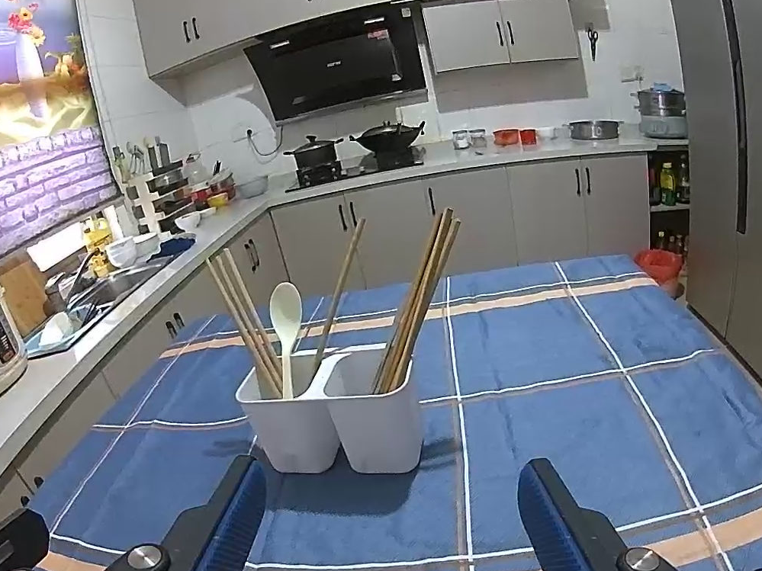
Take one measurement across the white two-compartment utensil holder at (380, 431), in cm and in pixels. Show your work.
Physical span: about 11.4 cm
Edges: (359, 348), (387, 472)
Apparent span = sqrt((387 - 359)^2 + (472 - 348)^2) = 127 px
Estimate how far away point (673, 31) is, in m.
2.048
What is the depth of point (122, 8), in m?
1.727
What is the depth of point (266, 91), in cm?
230.0
